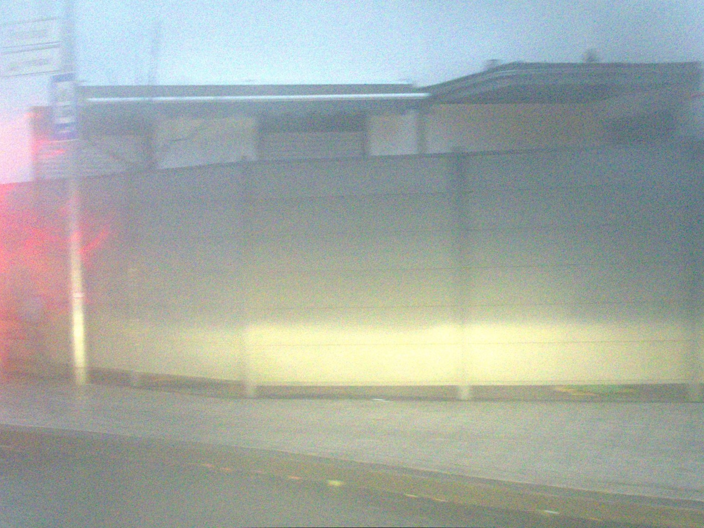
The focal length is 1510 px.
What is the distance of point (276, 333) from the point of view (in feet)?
40.9

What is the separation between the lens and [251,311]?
41.4ft

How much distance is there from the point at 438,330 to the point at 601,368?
4.39 feet

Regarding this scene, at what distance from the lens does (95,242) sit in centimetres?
1409

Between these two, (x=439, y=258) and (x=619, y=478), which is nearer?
(x=619, y=478)

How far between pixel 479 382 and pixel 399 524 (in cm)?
373

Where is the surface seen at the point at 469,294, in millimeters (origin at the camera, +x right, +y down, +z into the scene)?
(935, 239, 12026)

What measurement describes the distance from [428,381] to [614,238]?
73.7 inches

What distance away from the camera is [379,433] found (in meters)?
10.6

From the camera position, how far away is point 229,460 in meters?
10.1

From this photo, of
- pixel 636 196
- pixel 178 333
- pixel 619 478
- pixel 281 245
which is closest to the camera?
pixel 619 478

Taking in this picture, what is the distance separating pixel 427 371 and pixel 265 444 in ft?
7.24

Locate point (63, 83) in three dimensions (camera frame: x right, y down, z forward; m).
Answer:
(-2.69, -1.67, 14.05)

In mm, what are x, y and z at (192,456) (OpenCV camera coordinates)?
(-1080, 1299, 10253)

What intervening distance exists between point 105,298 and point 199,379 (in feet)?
5.61

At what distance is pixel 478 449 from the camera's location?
9852 mm

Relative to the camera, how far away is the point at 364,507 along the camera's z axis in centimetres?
877

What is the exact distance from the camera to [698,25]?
53.9ft

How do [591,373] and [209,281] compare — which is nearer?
[591,373]

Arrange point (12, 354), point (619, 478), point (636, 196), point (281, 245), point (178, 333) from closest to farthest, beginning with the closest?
point (619, 478) → point (636, 196) → point (281, 245) → point (178, 333) → point (12, 354)

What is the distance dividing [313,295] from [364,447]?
254 cm

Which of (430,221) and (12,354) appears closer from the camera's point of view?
(430,221)

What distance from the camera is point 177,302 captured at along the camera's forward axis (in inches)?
531
